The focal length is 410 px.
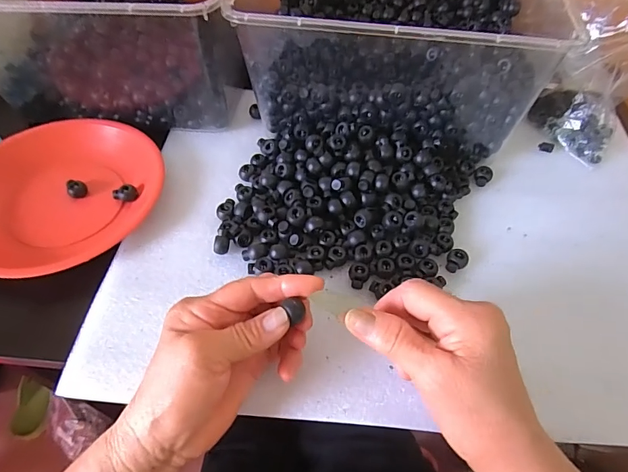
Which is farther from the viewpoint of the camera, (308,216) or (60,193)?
(60,193)

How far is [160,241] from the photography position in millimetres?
374

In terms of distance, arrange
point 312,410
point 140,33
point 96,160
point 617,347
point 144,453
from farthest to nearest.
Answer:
1. point 140,33
2. point 96,160
3. point 617,347
4. point 312,410
5. point 144,453

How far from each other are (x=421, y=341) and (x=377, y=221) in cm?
15.6

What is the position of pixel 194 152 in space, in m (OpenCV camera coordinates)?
(-0.132, -0.092, 0.449)

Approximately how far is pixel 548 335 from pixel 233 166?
1.099 ft

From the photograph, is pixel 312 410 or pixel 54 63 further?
pixel 54 63

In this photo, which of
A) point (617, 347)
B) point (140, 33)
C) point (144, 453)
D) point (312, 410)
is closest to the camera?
point (144, 453)

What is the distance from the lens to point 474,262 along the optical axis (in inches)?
14.27

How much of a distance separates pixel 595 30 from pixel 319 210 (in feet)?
1.091

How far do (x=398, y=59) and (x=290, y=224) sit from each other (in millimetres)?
270

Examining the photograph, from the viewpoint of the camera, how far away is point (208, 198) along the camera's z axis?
0.407m

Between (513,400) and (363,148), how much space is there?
0.850ft

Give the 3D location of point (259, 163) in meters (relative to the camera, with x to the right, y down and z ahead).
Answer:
(-0.056, -0.074, 0.421)

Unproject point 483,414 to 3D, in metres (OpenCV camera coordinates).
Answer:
(0.088, 0.092, 0.213)

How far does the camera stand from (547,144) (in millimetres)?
435

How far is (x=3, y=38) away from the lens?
485 mm

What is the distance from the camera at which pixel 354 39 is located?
490 millimetres

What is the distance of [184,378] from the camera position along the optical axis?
0.776ft

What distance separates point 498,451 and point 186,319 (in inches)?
7.58

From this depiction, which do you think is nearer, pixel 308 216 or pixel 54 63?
pixel 308 216

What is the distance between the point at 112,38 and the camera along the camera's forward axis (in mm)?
448

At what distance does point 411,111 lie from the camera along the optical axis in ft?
1.290
